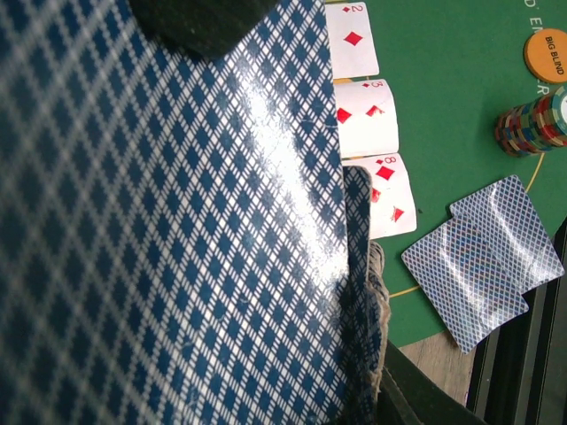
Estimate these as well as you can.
From the viewpoint of this photo, the point at (361, 215) is 0.063 m away.
Of the point at (283, 65) and the point at (513, 201), nearest the camera position is the point at (283, 65).
When the point at (436, 109) and the point at (361, 202) are compared by camera distance, the farther is the point at (436, 109).
The point at (491, 333) sits 0.259 m from the camera.
The point at (374, 126) appears at a camera distance of 0.254 m.
